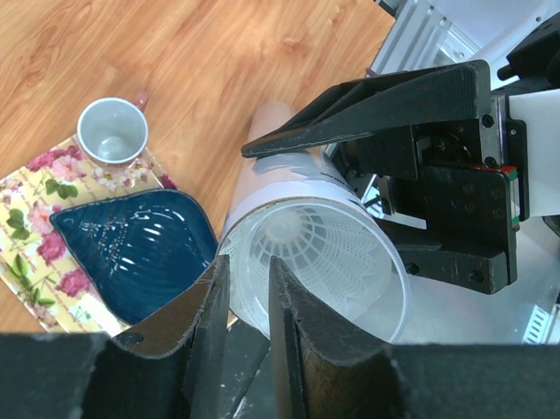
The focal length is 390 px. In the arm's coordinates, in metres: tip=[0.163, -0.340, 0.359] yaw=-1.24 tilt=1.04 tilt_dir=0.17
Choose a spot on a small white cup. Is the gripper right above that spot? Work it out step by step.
Small white cup: at (112, 124)
Where the gripper would land: (240, 261)
Gap right in the image ≈ -0.078 m
Gap up in the image ≈ 0.157 m
Image right, in the arm's axes = (cos(yaw), sin(yaw)) = (cos(-1.24), sin(-1.24)) = (0.325, -0.946)
Image up, in the arm's axes = (-sin(yaw), cos(yaw)) = (0.946, 0.325)
Move = gap right · image right + gap up · image up = -0.078 · (0.325, -0.946) + 0.157 · (0.946, 0.325) = (0.123, 0.125) m
Goal = tip + move = (0.163, -0.340) + (0.123, 0.125) = (0.286, -0.215) m
Length of the move = √(0.123² + 0.125²) = 0.175 m
Lined up (within 0.02 m)? 0.175 ≥ 0.02, so no
